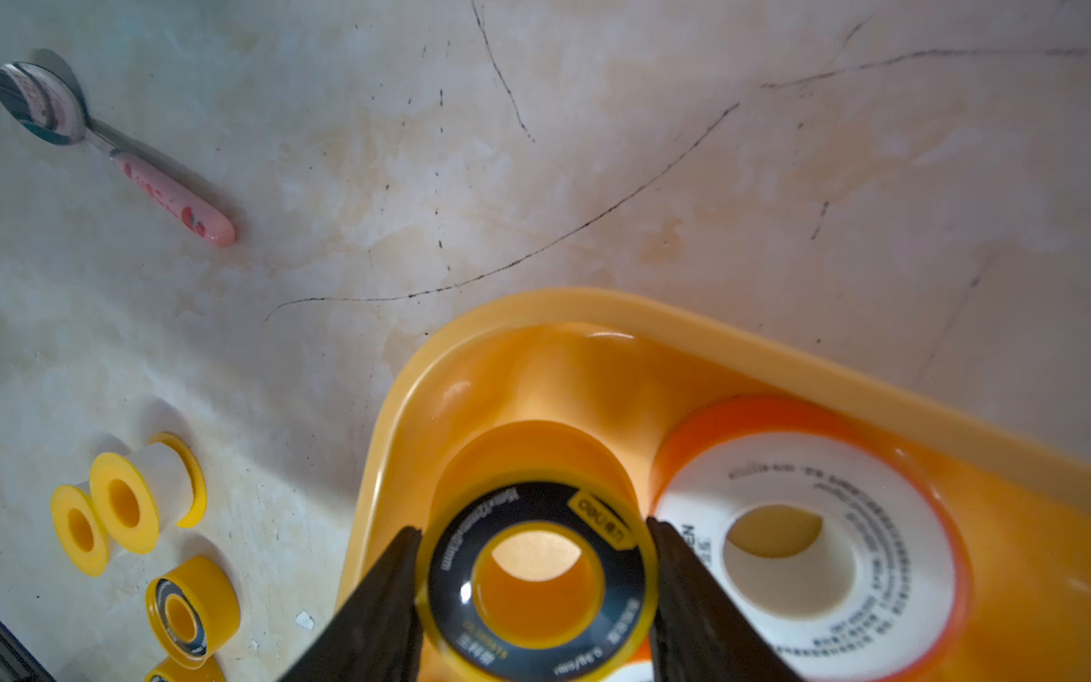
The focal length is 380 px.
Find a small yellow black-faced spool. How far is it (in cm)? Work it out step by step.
Position in the image: (536, 477)
Opposite edges: (419, 551), (654, 551)
Apparent size = 654 - 419 = 235 px
Real size ≈ 4.8 cm
Distance = focal length * real size / apparent size = 380 * 4.8 / 235 = 7.8 cm
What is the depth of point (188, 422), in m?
0.221
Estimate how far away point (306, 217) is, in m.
0.171
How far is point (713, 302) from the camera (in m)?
0.122
